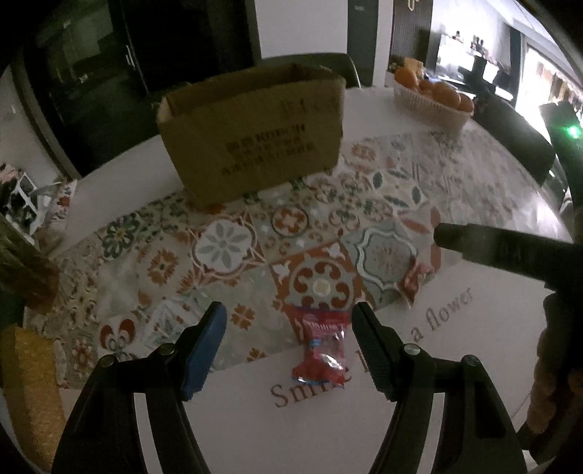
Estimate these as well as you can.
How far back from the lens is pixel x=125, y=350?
around 20.9 cm

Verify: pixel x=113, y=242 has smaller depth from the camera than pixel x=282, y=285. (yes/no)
no

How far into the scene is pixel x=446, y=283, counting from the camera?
around 23.3 cm

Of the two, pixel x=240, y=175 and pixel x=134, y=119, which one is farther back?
pixel x=134, y=119

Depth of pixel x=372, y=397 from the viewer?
around 17.8 cm

